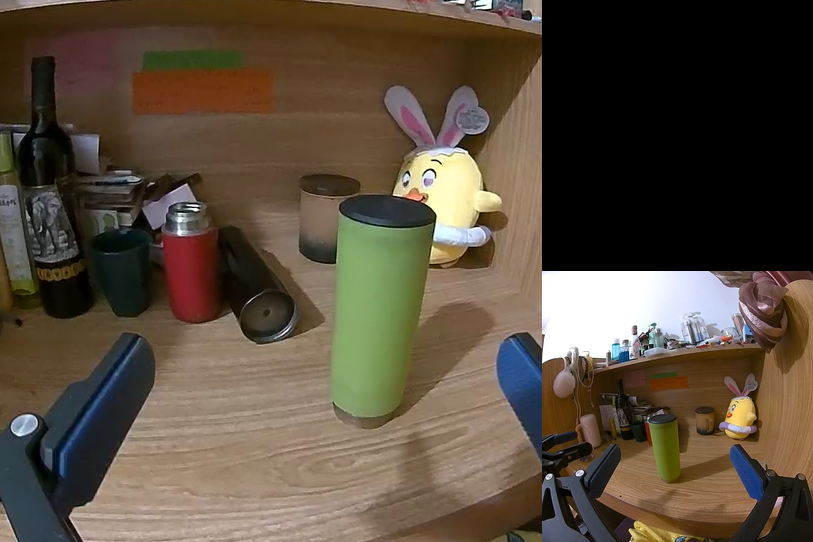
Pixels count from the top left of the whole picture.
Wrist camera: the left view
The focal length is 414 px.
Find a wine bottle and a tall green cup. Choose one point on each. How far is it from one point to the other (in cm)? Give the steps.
Wine bottle: pixel (51, 203), depth ≈ 36.5 cm
Tall green cup: pixel (376, 307), depth ≈ 26.6 cm
Gap across the image ≈ 33.0 cm
Depth gap = 36.5 - 26.6 = 9.9 cm
Straight-line distance = √(gap across the image² + depth gap²) = √(33.0² + 9.9²) = 34.5 cm
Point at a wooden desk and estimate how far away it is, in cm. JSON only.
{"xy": [226, 452], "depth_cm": 27.1}
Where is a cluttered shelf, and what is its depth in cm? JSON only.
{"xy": [246, 0], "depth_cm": 36.3}
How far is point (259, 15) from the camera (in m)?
0.448
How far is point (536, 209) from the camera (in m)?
0.510
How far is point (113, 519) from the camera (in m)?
0.193
